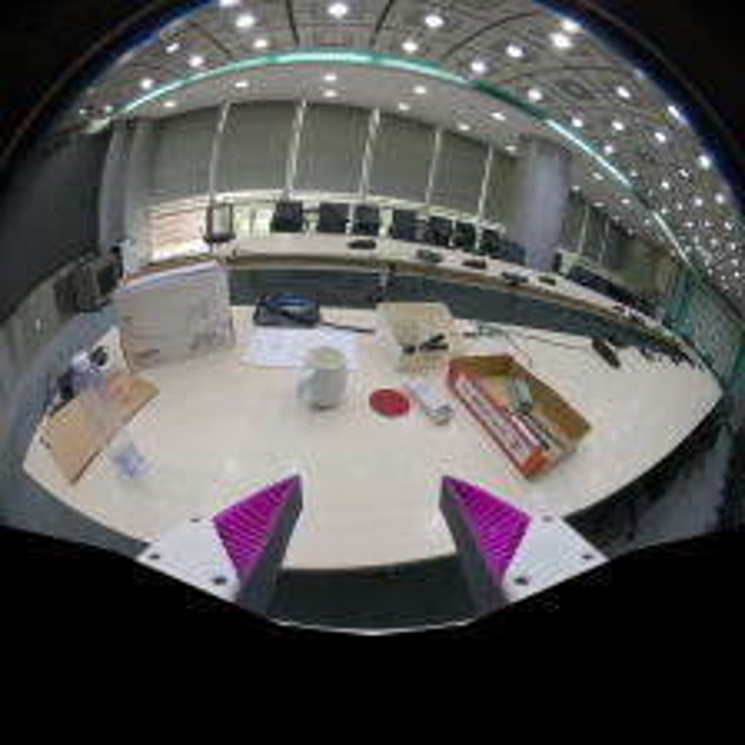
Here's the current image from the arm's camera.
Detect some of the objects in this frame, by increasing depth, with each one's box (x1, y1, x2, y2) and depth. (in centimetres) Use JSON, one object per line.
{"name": "white cardboard box", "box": [113, 259, 236, 372], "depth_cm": 57.2}
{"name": "red round coaster", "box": [369, 389, 409, 419], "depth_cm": 62.8}
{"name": "white power strip", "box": [402, 376, 456, 422], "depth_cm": 63.7}
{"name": "red cardboard box", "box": [449, 356, 592, 479], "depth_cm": 63.8}
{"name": "white paper sheet", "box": [243, 329, 356, 372], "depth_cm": 73.9}
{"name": "black office chair", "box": [492, 239, 525, 266], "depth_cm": 339.4}
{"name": "black office chair", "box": [203, 203, 236, 249], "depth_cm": 400.9}
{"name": "black office chair", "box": [269, 200, 306, 233], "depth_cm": 414.0}
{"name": "black office chair", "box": [316, 203, 349, 233], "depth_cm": 447.5}
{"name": "black office chair", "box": [389, 210, 416, 243], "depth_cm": 477.1}
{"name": "black office chair", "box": [353, 203, 382, 236], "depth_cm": 479.9}
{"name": "black office chair", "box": [426, 216, 452, 246], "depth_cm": 522.8}
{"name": "black office chair", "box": [452, 223, 476, 253], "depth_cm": 560.3}

